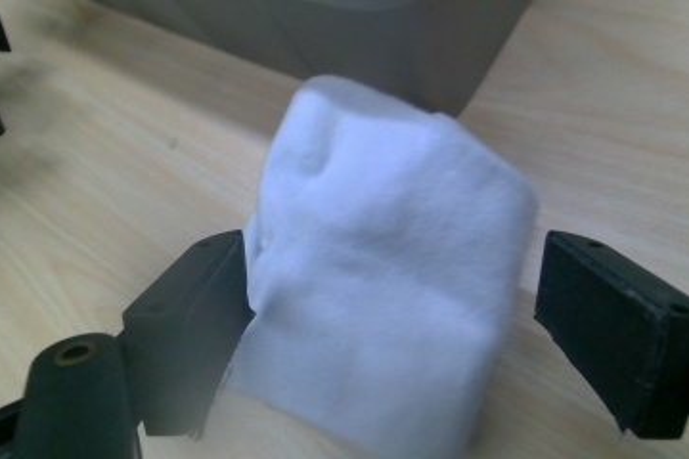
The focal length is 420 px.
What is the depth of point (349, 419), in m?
0.13
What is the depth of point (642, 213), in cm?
12.6
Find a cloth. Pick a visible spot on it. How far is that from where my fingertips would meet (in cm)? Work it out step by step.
Where the fingertips would meet: at (388, 253), depth ≈ 11.2 cm
Cloth: at (385, 287), depth ≈ 13.5 cm
Ahead = object depth − fingertip depth = 13.5 − 11.2 = 2.3 cm
Right of the fingertips ≈ 0.1 cm
Down from the fingertips ≈ 1.2 cm
Distance = √(ahead² + right² + down²) = √(2.3² + 0.1² + 1.2²) = 2.6 cm
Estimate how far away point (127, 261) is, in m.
0.19
